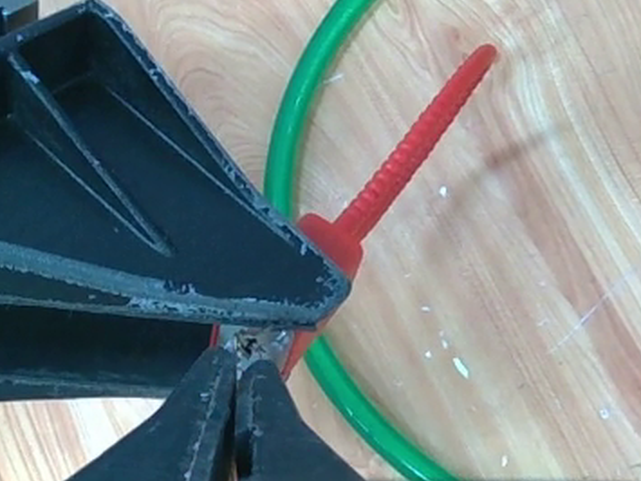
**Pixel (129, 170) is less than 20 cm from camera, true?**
Yep

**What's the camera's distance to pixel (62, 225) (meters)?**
Its depth is about 0.146 m.

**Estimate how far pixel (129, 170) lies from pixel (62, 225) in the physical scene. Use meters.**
Straight line: 0.019 m.

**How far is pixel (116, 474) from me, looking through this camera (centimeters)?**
Looks like 8.6 cm.

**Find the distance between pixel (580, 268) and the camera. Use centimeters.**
It's roughly 30.1 cm from the lens.

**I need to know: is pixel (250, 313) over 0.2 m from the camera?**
Nope

